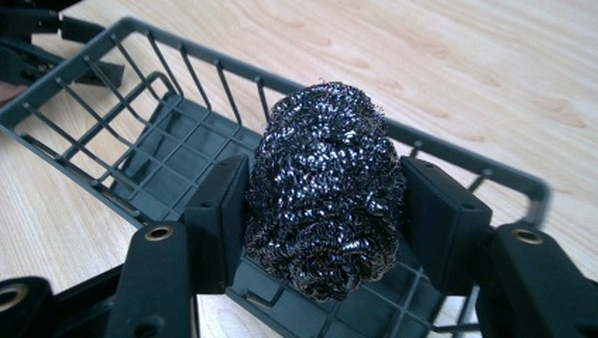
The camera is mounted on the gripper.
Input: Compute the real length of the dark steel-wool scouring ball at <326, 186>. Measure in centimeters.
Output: 6.0cm
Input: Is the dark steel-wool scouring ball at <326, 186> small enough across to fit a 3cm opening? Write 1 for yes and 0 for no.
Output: 0
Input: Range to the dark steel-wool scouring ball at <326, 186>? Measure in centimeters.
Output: 7.5cm
